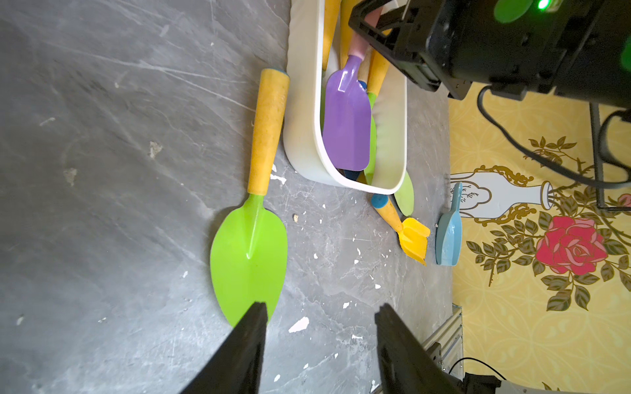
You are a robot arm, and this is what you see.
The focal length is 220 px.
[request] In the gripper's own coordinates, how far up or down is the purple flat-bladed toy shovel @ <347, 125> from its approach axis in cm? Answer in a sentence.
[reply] In the tool frame, the purple flat-bladed toy shovel @ <347, 125>'s up/down displacement from the approach line is 3.9 centimeters up.
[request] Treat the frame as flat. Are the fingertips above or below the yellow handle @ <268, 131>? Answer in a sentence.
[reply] The fingertips appear below the yellow handle @ <268, 131> in the frame.
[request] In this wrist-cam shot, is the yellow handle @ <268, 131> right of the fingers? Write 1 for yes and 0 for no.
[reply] 0
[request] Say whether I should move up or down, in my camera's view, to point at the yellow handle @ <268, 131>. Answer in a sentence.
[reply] For pointing at the yellow handle @ <268, 131>, the required shift in the wrist image is up.
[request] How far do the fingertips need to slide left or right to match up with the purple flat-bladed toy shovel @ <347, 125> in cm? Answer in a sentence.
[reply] The arm's lateral step to align the jaws with the purple flat-bladed toy shovel @ <347, 125> is 3.5 centimeters to the right.
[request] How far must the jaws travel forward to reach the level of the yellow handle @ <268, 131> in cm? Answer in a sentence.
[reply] The fingertips would come level with the yellow handle @ <268, 131> after a forward move of 12.4 centimeters.
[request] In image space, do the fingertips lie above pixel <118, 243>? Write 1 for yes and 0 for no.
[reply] 0.
